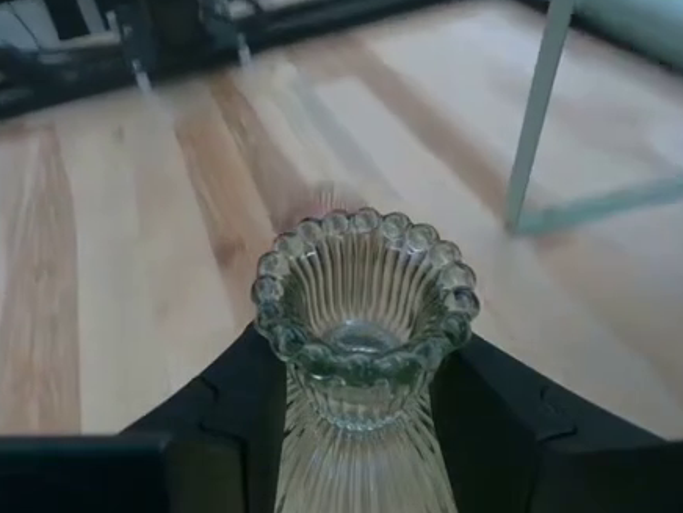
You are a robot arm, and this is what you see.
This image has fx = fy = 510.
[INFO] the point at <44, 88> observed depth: 48.9 centimeters
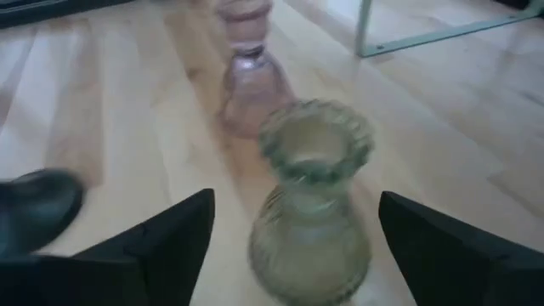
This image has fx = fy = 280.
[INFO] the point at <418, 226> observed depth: 8.0 centimeters
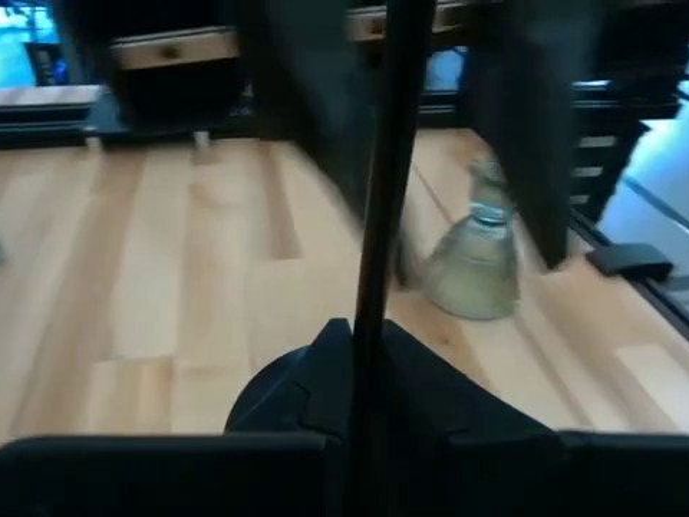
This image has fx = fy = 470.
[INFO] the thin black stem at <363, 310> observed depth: 9.0 centimeters
